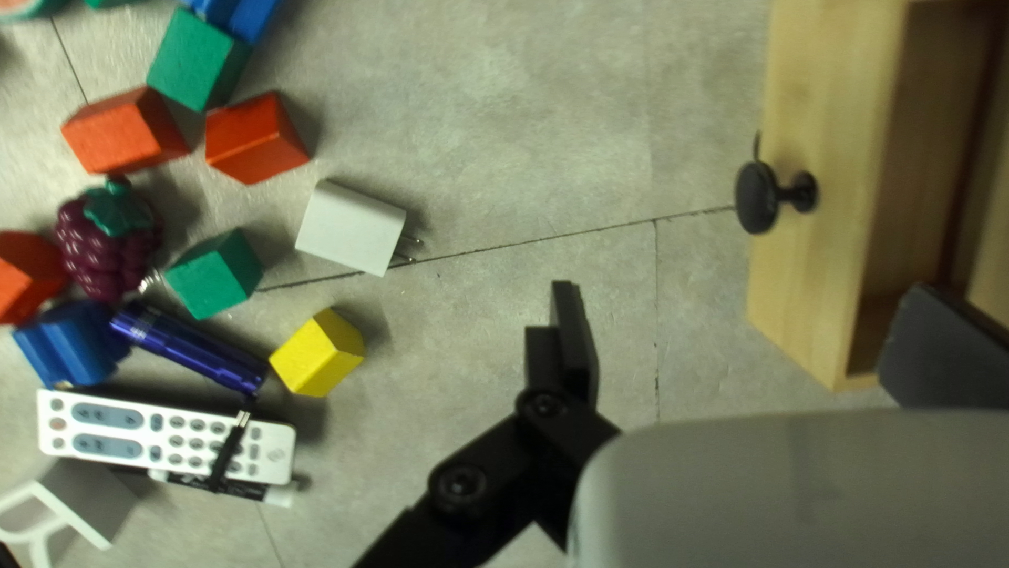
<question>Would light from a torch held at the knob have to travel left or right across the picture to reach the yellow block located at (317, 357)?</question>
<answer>left</answer>
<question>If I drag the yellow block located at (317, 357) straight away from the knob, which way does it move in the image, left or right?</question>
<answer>left</answer>
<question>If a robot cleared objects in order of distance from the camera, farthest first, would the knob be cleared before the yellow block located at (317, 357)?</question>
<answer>no</answer>
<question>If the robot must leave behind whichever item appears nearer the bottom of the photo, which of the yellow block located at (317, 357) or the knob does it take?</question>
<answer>the knob</answer>
